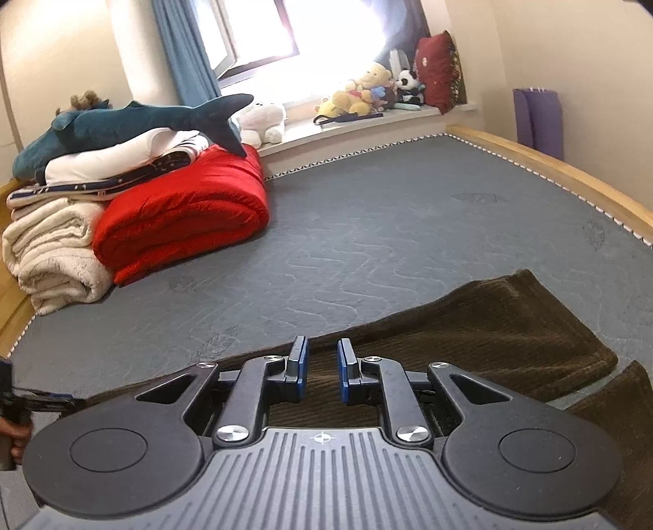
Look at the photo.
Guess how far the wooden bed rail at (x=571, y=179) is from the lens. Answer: 56.9 centimetres
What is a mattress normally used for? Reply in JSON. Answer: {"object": "mattress", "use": "sleeping or lying on"}
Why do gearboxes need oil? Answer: Oil reduces friction and wear between the gear teeth and helps carry away heat.
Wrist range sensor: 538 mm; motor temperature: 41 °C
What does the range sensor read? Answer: 538 mm
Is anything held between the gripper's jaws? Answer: No, they look empty
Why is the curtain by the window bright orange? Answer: The curtain isn't orange; it's blue.
